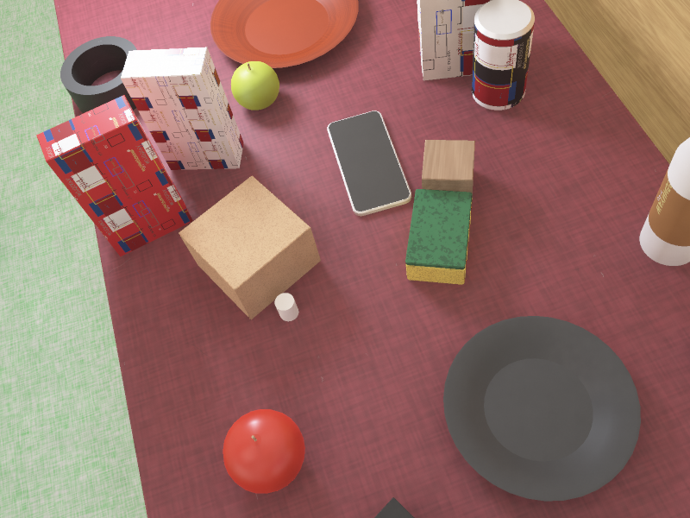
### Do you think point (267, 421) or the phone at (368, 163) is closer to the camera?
point (267, 421)

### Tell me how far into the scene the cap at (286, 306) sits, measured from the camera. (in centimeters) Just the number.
74.8

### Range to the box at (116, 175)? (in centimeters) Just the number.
74.0

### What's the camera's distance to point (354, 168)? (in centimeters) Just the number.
85.3

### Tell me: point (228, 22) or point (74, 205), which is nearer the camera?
point (228, 22)

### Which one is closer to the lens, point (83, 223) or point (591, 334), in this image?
point (591, 334)

